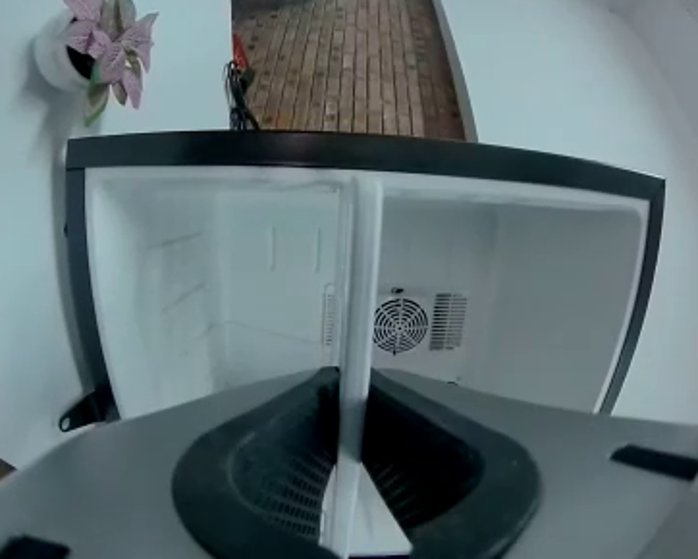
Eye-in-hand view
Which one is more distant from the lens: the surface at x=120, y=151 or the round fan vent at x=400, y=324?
the round fan vent at x=400, y=324
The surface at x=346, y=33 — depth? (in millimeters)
about 1101 millimeters
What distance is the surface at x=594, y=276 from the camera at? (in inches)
about 8 inches
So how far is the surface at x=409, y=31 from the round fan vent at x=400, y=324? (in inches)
about 59 inches
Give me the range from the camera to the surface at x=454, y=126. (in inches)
about 40 inches
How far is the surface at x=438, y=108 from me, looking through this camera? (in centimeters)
about 103 centimeters
